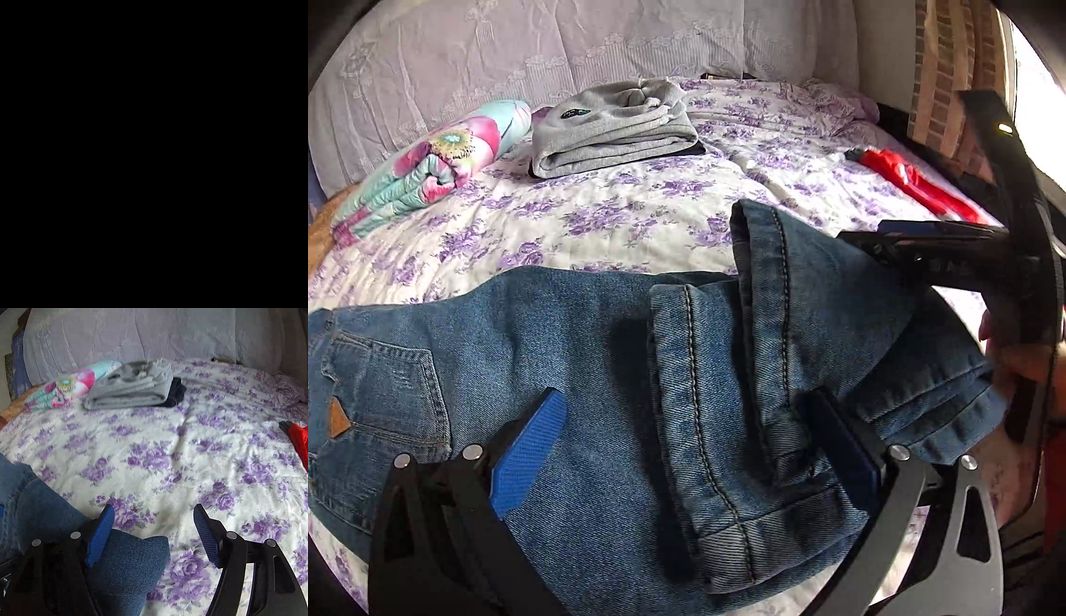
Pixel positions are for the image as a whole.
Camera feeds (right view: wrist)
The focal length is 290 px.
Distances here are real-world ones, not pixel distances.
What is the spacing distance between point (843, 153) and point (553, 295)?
0.61 m

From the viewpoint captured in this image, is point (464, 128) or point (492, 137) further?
point (492, 137)

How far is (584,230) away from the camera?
0.789 ft

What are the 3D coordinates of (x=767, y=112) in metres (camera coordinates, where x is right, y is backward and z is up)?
(0.202, -0.577, 0.489)

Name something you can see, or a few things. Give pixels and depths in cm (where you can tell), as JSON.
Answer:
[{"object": "hems", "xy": [711, 426], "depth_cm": 9.3}, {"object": "folded grey garment", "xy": [610, 127], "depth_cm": 31.8}, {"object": "rolled floral blanket", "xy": [431, 160]}]

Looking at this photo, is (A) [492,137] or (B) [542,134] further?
(A) [492,137]

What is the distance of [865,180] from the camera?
372 millimetres

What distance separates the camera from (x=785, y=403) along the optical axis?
94mm

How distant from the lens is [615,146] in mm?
352

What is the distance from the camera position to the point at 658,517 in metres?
0.08

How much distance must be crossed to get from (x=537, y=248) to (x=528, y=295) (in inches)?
4.68

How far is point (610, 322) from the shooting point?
119 mm

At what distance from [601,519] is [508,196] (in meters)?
0.38

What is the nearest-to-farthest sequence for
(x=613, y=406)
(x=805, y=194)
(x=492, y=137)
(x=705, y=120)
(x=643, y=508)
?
(x=643, y=508) < (x=613, y=406) < (x=805, y=194) < (x=492, y=137) < (x=705, y=120)

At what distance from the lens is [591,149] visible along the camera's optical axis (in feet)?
1.11

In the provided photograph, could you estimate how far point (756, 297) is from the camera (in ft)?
0.35

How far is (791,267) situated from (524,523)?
5.41 inches

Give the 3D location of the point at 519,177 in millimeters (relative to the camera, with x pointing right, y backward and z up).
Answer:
(-254, -360, 205)
